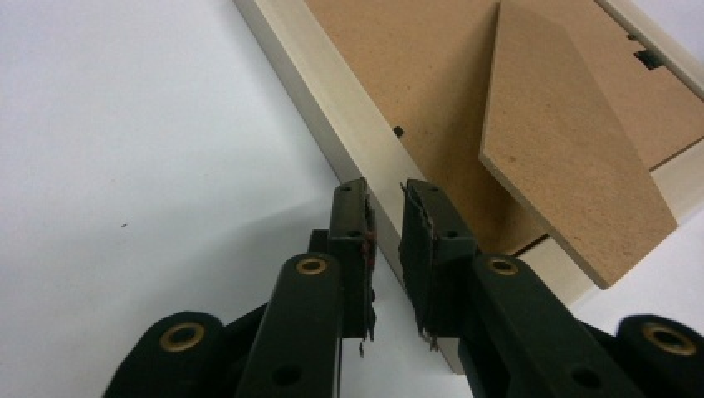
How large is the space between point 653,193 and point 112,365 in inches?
6.39

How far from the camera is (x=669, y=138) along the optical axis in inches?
7.47

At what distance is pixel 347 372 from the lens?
0.387 ft

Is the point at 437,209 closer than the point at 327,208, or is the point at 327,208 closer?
the point at 437,209

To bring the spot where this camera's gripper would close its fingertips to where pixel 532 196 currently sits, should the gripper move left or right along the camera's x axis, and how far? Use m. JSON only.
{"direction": "right", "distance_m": 0.033}

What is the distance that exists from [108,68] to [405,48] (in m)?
0.13

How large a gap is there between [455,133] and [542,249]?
0.06 metres

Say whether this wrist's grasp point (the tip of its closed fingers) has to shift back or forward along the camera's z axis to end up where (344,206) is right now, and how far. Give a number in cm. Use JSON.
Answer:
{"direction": "back", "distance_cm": 2.4}

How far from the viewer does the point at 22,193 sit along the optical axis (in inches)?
4.72

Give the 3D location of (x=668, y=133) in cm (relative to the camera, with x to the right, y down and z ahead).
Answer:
(17.1, -3.5, 19.1)

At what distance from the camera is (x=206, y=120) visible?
14.9 cm

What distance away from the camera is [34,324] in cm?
10.4

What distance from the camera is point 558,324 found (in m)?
0.06

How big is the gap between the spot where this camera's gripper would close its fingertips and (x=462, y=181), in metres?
0.05

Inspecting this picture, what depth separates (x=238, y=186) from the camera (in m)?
0.14

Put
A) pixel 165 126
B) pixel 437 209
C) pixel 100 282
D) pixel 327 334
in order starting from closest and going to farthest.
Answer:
pixel 327 334 → pixel 437 209 → pixel 100 282 → pixel 165 126

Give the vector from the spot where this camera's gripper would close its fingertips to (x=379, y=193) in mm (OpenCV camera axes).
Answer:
(-1, -8, 4)

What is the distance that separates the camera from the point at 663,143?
0.19 metres

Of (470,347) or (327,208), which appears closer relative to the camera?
(470,347)

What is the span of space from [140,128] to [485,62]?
0.543 ft

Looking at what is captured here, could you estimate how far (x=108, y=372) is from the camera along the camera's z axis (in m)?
0.10

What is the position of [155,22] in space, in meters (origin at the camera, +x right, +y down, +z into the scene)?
(-0.091, -0.082, 0.166)

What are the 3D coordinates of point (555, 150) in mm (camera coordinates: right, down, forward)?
(62, -14, 107)

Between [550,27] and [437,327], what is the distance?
19.6 cm

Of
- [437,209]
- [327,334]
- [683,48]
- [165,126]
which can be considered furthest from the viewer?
[683,48]

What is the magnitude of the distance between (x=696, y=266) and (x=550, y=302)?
0.570ft

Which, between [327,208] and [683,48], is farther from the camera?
[683,48]
